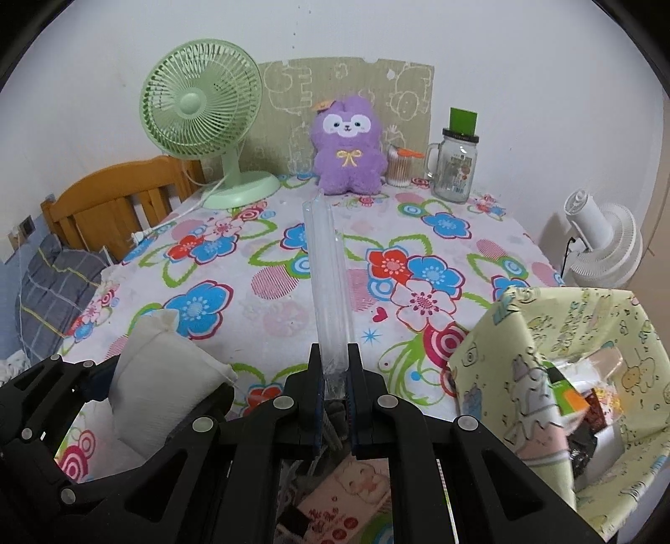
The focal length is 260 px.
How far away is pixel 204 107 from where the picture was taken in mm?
282

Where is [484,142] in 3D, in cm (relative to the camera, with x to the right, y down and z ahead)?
(36.4, -34.9, 47.2)

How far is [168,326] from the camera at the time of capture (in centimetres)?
13.2

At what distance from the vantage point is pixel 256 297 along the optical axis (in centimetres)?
26.5

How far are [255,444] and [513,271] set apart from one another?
14.16 inches

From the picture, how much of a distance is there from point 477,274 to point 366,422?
27.8cm

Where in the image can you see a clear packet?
[328,288]

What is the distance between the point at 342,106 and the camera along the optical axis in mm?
435

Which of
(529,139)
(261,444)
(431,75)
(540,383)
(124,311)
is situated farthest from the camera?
(529,139)

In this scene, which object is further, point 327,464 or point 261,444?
point 327,464

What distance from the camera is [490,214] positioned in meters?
0.419

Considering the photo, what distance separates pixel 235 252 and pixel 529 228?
2.591 feet

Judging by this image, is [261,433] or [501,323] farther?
[501,323]

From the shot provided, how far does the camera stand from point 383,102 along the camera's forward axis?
0.448 m

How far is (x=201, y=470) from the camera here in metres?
0.047

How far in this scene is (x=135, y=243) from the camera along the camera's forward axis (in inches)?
14.39

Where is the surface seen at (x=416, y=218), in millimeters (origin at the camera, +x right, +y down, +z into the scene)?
(134, -110, 392)

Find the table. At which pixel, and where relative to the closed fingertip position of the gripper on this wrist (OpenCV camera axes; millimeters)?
(259,317), offset (-73, -6, 115)

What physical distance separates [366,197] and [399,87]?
0.919 feet
